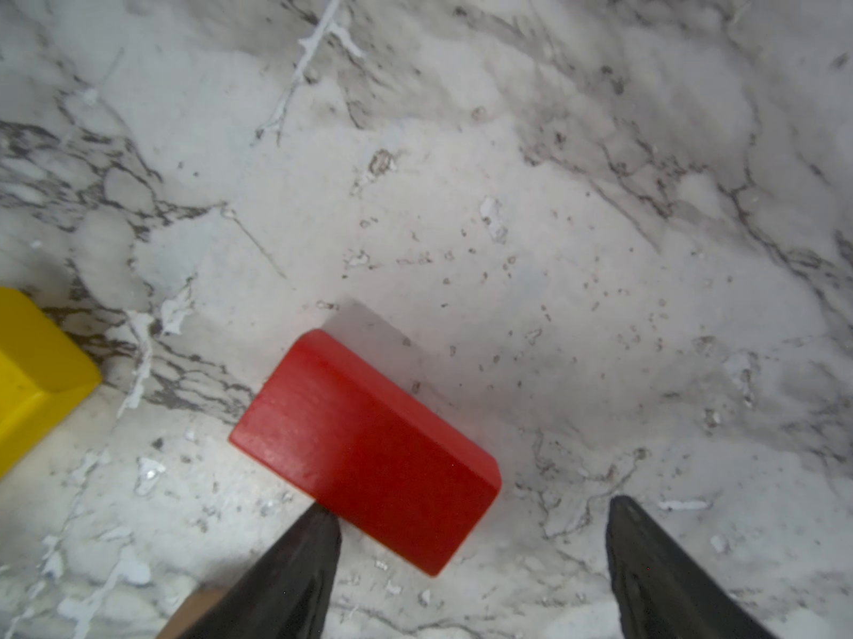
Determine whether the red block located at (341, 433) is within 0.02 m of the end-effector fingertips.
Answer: no
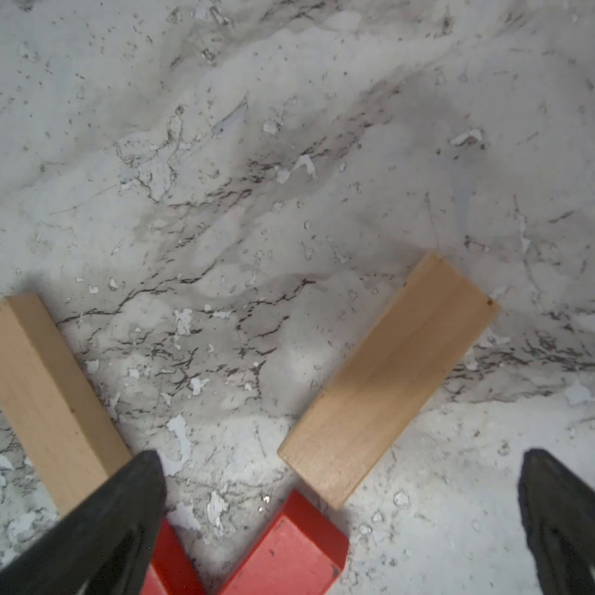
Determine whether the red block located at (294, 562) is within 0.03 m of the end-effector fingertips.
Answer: no
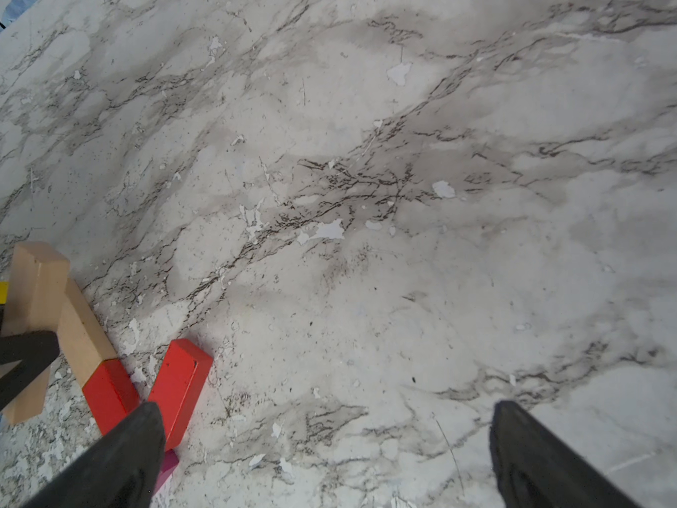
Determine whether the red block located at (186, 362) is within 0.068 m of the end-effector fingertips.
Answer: no
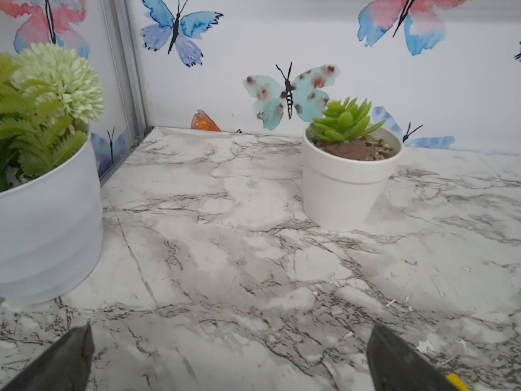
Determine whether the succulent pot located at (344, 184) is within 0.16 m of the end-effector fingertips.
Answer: no
